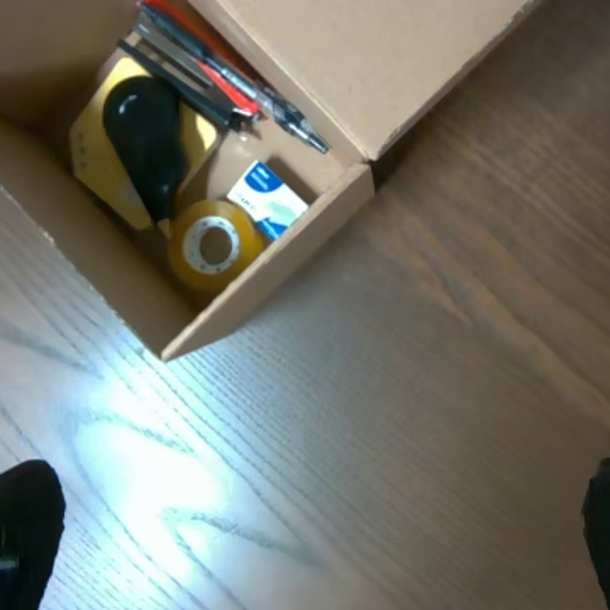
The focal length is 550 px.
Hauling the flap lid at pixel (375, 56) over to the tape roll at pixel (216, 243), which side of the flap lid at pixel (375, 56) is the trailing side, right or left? Right
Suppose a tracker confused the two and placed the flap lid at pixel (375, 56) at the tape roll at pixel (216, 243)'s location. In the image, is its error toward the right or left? Left
